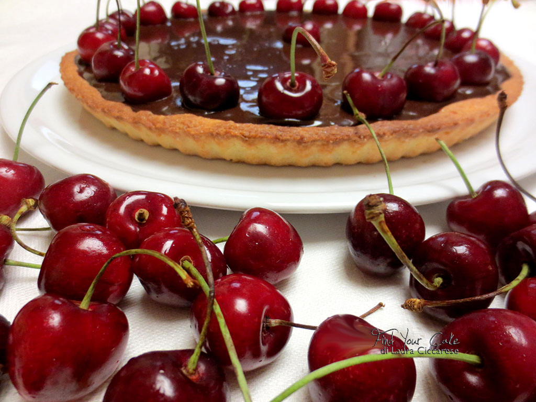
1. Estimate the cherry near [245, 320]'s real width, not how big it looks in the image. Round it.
I'd estimate 3 cm.
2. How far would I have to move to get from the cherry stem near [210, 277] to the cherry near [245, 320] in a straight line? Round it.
Straight line: 2 cm.
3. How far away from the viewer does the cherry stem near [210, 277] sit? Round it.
Its depth is about 19 cm.
